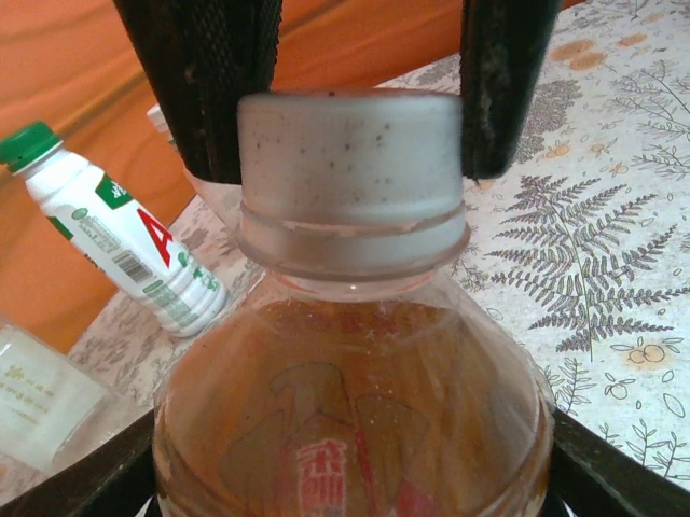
farther from camera (the point at (81, 187) vs the point at (499, 275)):
The point at (81, 187).
camera-to-point at (58, 38) distance:
0.58 metres.
the point at (499, 275) ↔ the point at (81, 187) distance:
0.30 metres.
depth at the point at (530, 252):
0.26 metres.
